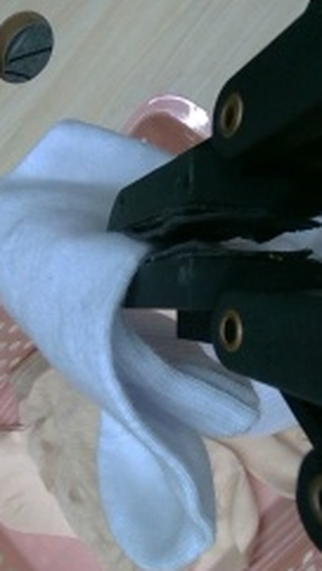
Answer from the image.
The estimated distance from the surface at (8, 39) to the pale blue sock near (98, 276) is 32.7 cm.
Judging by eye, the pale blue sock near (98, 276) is 10.2 cm from the camera.
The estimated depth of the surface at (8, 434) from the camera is 33.1 cm.
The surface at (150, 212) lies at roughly 8.9 cm from the camera.
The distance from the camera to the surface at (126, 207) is 10.3 cm.
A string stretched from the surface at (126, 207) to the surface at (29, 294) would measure 3.5 cm.
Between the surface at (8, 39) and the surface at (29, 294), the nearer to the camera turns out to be the surface at (29, 294).
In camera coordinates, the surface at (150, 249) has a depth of 10.1 cm.
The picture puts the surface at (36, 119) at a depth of 34.5 cm.
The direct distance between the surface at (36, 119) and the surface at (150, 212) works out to 28.6 cm.
